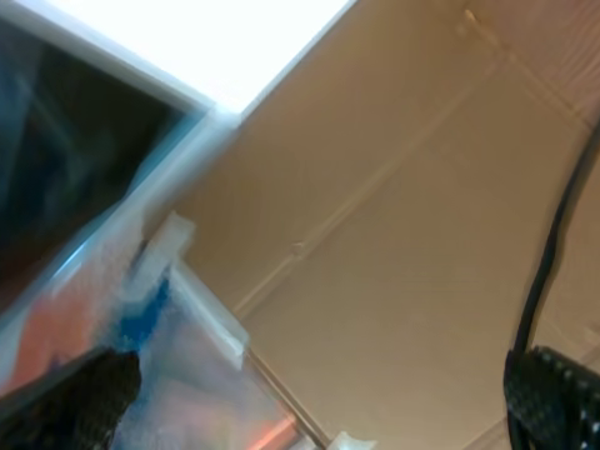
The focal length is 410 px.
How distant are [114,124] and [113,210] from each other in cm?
20.9

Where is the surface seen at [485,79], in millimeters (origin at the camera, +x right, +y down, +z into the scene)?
(270, -211, 571)

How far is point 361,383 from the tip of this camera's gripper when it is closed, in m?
0.584

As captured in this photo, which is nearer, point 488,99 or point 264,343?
point 488,99

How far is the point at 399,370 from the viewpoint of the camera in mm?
614

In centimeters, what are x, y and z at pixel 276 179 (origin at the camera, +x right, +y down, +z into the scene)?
(-3.6, -7.3, 65.7)

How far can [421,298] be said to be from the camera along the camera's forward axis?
1.981 feet

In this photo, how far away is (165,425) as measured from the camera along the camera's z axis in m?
0.720

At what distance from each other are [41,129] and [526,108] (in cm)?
63.7

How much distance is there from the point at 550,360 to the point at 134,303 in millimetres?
739

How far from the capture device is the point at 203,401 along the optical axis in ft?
2.301

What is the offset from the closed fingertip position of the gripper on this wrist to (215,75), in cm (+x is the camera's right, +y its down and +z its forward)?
(-11.4, -22.9, 44.2)

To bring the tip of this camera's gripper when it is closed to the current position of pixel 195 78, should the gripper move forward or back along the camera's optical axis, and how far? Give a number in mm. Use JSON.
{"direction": "forward", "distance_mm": 417}

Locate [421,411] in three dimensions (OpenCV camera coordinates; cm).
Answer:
(18.6, 28.5, 60.6)

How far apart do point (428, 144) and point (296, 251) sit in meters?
0.261

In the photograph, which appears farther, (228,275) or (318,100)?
(228,275)

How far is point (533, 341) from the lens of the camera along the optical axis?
0.562 meters

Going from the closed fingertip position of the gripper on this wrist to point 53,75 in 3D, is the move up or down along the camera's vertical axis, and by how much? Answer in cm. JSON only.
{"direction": "up", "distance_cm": 19.0}

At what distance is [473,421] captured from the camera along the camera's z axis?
586 millimetres

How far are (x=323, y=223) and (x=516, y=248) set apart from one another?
28.8 centimetres

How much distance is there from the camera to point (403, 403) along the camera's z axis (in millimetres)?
613

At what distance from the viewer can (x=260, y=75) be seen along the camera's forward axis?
60.6 cm

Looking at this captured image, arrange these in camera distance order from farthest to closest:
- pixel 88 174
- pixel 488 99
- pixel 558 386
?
pixel 88 174 > pixel 488 99 > pixel 558 386

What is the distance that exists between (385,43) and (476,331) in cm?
45.3

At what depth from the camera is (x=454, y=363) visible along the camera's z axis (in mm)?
592

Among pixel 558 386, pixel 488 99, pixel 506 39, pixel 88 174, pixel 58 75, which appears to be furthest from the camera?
pixel 88 174

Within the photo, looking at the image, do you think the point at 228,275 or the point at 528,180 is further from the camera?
the point at 228,275
